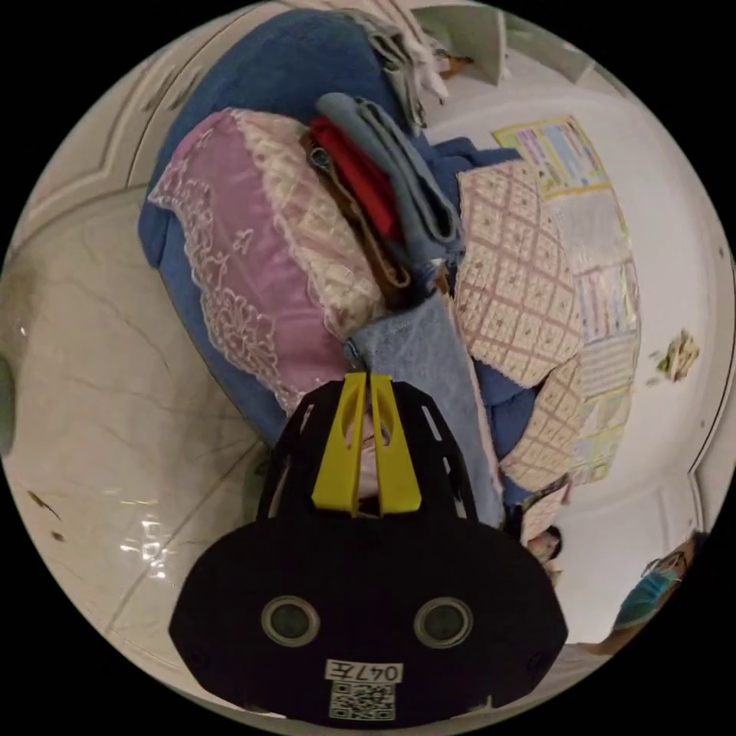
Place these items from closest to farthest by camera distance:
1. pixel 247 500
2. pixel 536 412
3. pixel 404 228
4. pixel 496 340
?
1. pixel 404 228
2. pixel 247 500
3. pixel 496 340
4. pixel 536 412

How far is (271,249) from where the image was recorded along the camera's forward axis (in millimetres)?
297

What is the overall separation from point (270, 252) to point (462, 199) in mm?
1067

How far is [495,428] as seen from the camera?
157.7cm

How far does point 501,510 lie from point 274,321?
2190 millimetres

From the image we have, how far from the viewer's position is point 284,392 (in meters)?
0.416

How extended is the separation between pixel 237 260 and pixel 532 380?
5.849 feet

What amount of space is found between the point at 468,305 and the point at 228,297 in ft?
3.762

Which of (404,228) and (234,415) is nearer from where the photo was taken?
(404,228)

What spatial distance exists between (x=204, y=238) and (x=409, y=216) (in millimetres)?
367

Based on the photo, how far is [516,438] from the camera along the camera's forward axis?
1528 millimetres

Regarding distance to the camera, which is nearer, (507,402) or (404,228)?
(404,228)

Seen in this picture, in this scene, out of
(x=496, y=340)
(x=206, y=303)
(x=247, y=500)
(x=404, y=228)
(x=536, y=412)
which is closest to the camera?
(x=404, y=228)

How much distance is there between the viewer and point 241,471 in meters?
0.903

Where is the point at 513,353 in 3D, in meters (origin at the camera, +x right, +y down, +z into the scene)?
(0.912, -0.135, 1.201)

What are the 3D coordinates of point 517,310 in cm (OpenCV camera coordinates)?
(87.2, -38.5, 107.8)

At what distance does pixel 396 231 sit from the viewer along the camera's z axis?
0.314m

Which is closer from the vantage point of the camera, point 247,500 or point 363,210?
point 363,210

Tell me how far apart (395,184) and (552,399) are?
190.9 centimetres

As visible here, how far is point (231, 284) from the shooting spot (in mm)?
321

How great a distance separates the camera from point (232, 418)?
940 mm

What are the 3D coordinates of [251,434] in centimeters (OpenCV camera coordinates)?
(-61.8, 30.7, 99.8)

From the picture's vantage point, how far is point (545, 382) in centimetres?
136.5
